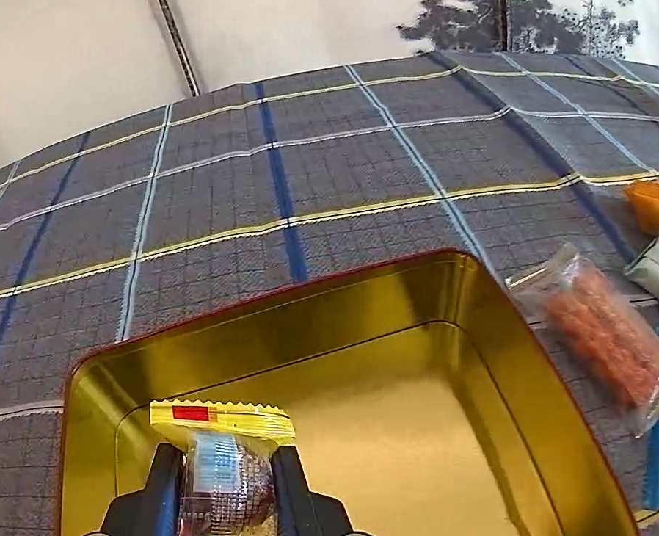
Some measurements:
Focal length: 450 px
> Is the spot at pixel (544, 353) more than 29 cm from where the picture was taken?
nope
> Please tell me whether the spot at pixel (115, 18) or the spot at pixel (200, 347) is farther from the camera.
the spot at pixel (115, 18)
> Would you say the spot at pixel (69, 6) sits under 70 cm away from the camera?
yep
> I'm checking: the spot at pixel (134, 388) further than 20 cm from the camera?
nope
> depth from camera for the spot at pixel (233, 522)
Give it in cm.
9.5 cm
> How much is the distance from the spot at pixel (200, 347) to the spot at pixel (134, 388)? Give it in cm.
3.5 cm
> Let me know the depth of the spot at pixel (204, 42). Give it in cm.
56.3 cm
